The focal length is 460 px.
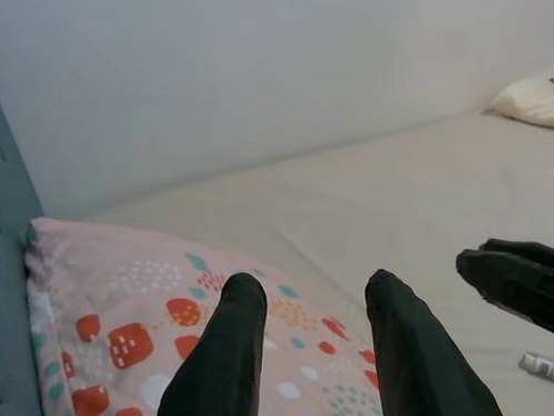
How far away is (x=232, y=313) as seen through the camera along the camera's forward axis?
0.09 metres

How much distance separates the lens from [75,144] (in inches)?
32.93

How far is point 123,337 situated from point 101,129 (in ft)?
1.89

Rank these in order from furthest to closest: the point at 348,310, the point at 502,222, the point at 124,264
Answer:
the point at 502,222
the point at 348,310
the point at 124,264

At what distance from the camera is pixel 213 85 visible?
912 mm

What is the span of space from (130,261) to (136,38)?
20.20 inches

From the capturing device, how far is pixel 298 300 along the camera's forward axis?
0.51 meters

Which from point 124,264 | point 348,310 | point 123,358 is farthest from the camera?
point 348,310

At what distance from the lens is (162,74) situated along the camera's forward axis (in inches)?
33.70

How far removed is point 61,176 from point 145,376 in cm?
62.2

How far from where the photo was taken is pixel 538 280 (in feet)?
0.71

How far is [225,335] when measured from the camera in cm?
7.7

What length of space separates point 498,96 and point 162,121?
0.97 metres

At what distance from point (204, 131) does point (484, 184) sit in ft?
1.95

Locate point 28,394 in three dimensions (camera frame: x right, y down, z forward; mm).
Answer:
(-172, 129, 311)

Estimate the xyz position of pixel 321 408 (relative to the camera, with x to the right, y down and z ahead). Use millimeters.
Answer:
(34, 156, 350)

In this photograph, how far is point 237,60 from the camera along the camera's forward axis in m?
0.91

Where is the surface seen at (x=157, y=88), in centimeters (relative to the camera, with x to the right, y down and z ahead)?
(-22.7, -22.6, 86.5)

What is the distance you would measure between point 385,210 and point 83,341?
629mm

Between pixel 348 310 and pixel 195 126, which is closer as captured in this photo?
pixel 348 310

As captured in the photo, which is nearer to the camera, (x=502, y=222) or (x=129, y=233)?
(x=129, y=233)

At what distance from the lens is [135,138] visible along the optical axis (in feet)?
2.90

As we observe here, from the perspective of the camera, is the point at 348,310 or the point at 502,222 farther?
the point at 502,222
